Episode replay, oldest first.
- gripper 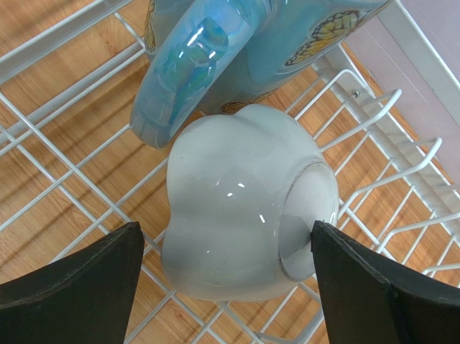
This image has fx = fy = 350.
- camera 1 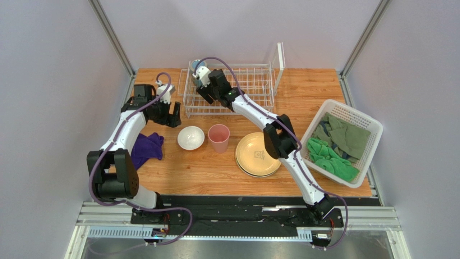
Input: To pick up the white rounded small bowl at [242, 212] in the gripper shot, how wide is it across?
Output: That'd be about 3 in.
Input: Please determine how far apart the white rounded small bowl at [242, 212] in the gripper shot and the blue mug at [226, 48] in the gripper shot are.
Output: My estimate is 2 in.
